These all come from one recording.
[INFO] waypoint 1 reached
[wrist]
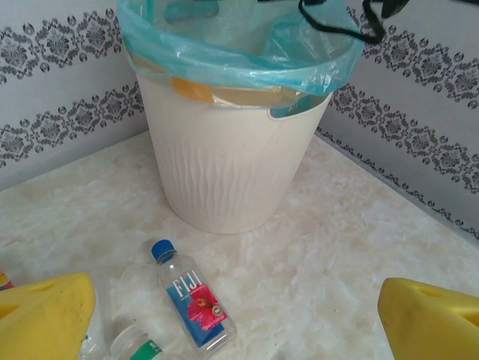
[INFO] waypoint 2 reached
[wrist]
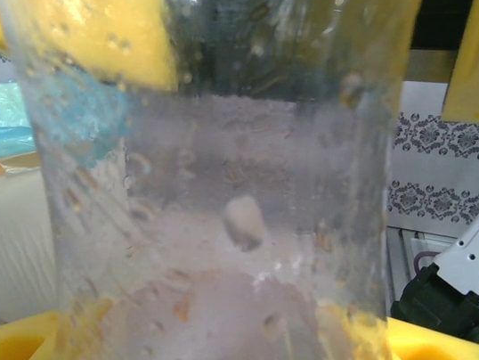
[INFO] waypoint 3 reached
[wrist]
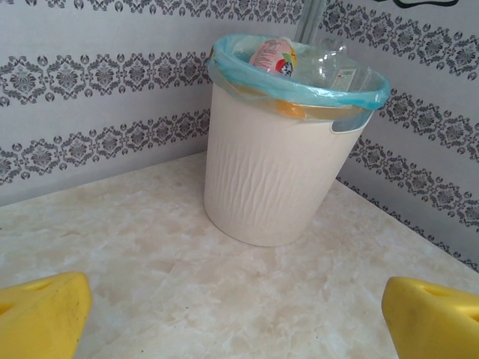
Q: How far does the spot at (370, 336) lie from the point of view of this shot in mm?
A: 426mm
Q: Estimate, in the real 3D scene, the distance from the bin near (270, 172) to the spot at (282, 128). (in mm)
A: 73mm
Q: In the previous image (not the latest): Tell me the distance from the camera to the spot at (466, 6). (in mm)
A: 94mm
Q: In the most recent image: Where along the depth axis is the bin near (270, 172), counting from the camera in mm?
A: 424mm
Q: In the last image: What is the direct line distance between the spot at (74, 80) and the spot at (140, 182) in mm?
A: 223mm
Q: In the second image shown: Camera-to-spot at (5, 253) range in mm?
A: 393mm
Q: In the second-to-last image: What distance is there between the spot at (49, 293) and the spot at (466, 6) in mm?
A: 504mm
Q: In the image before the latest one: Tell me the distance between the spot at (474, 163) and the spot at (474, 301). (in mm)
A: 347mm
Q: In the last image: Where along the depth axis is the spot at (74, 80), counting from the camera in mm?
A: 474mm
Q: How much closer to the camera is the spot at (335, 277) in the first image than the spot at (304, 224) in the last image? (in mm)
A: 81mm
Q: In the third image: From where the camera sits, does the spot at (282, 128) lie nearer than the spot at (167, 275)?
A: Yes
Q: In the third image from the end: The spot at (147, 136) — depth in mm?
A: 620mm
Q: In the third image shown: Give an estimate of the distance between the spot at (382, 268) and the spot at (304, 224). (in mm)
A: 171mm
